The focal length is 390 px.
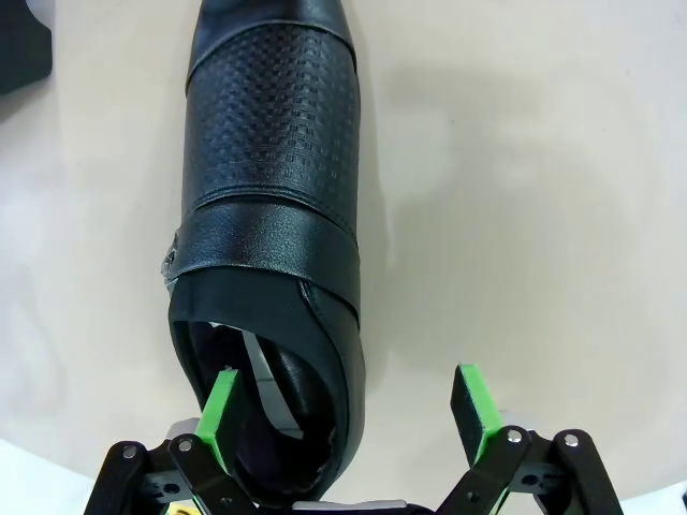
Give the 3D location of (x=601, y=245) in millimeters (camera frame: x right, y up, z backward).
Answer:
(140, 11, -178)

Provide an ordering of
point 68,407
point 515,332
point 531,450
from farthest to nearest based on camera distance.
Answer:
1. point 68,407
2. point 515,332
3. point 531,450

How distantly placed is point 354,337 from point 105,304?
0.21 m

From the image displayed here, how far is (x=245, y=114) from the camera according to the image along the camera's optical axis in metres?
0.13

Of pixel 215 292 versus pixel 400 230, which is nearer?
pixel 215 292

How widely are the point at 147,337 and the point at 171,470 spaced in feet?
0.61

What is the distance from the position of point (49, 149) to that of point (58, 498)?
0.55 meters

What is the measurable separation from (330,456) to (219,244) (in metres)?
0.09

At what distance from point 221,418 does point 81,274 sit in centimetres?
21.2

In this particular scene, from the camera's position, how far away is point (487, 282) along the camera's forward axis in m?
0.20

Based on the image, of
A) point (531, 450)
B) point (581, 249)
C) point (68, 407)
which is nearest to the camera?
point (531, 450)

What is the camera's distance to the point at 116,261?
23.3 cm

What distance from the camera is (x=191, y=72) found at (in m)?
0.15

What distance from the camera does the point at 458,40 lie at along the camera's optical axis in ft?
0.52

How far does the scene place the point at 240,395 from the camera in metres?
0.13

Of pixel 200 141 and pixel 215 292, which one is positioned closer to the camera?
pixel 215 292

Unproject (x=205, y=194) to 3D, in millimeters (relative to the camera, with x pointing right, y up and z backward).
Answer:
(-48, 25, -128)

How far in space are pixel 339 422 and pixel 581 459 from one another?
0.259ft

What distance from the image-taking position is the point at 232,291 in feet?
0.37

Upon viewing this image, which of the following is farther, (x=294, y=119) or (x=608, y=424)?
(x=608, y=424)

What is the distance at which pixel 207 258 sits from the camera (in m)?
0.12

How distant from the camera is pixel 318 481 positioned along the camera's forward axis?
0.454ft

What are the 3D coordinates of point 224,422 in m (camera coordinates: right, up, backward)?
(-0.036, -0.048, -0.108)
